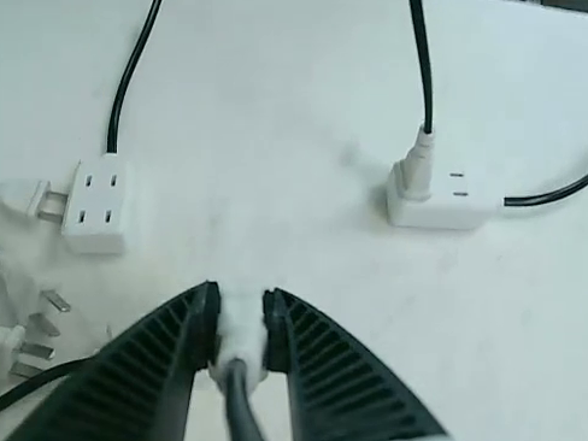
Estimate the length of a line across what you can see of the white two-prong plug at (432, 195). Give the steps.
Actual span ≈ 3.9 cm
Edges: (403, 226), (460, 167)
Span in pixels = √((460 - 403)² + (226 - 167)²) = 82 px
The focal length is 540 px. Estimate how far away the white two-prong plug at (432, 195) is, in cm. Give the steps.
Distance from the camera = focal length · actual span / span in pixels = 540 · 3.9 / 82 = 25.7 cm
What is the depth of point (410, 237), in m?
0.270
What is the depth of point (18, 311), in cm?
23.8
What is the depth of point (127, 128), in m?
0.298
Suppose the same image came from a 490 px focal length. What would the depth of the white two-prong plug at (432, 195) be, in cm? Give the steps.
Distance from the camera = focal length · actual span / span in pixels = 490 · 3.9 / 82 = 23.3 cm
